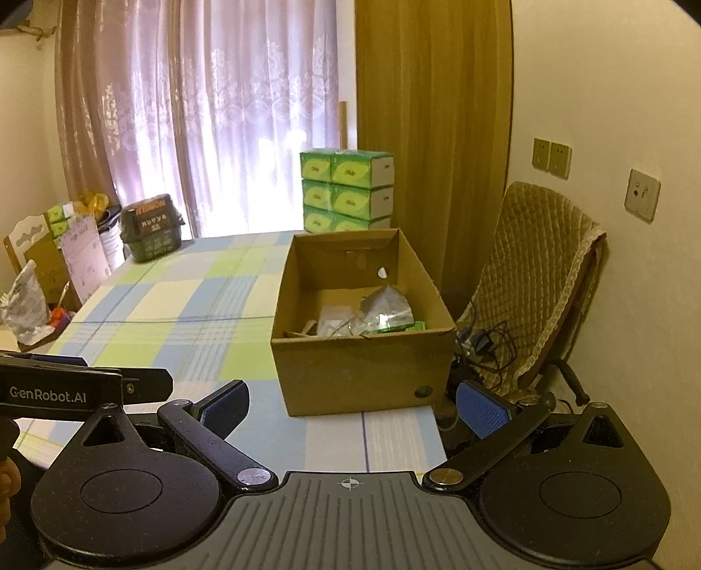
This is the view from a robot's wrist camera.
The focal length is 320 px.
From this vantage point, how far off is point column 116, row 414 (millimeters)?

The camera is 69 mm from point column 116, row 414.

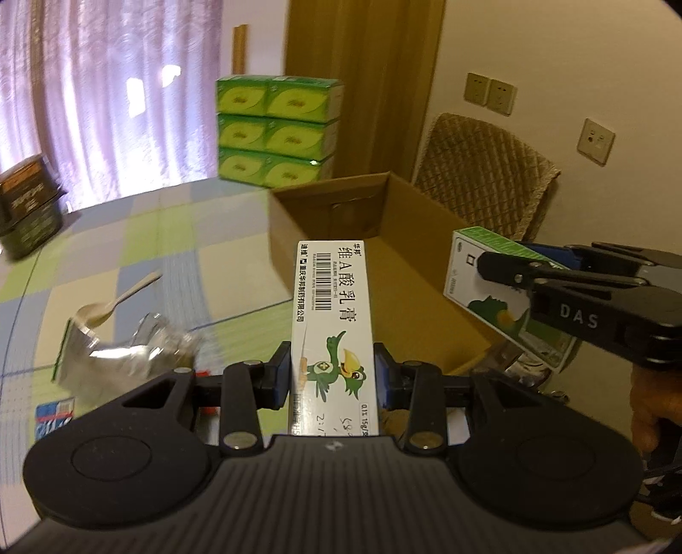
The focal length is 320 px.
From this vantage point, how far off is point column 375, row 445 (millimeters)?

The camera is 59 mm from point column 375, row 445.

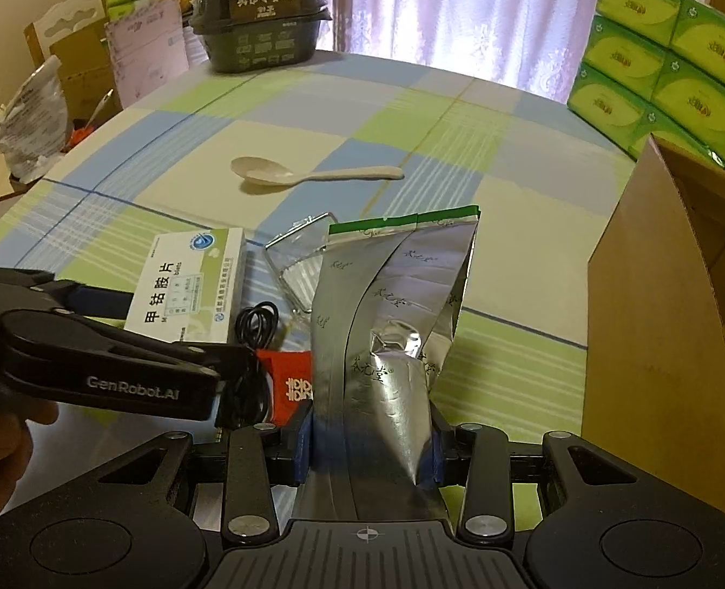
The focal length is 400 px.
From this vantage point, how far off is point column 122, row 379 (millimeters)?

The camera is 124 mm from point column 122, row 379.

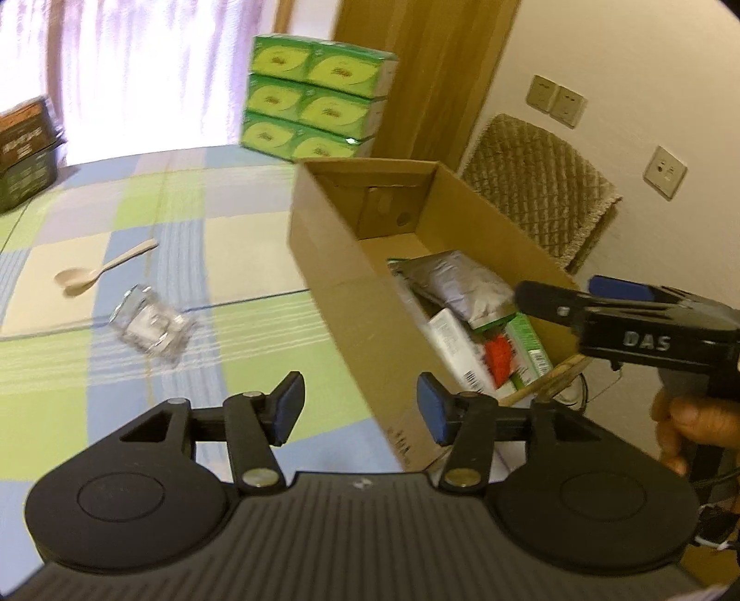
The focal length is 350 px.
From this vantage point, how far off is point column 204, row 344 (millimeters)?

The camera is 322 mm from point column 204, row 344.

